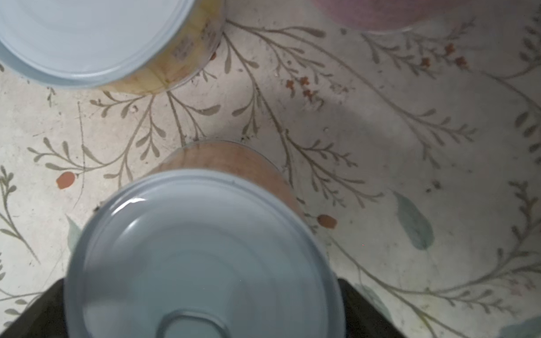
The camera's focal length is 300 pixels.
Farther one, point (359, 170) or point (75, 15)?
point (359, 170)

Point (409, 135) closer than 20cm to the lens? Return a boolean.
true

Distance from camera to point (300, 308): does it exceed 3.4cm? Return a boolean.
true

Distance from camera: which is greater, point (224, 99) or point (174, 23)?
My answer is point (224, 99).

Estimate the true distance between point (75, 15) and point (224, 99).
Close to 7.2cm.

How far away does point (169, 57) sit from the point where this was shot?
Point (169, 57) sits about 8.1cm away.

Can you estimate how far point (169, 57) is from point (409, 135)?
They're about 10.6cm apart.

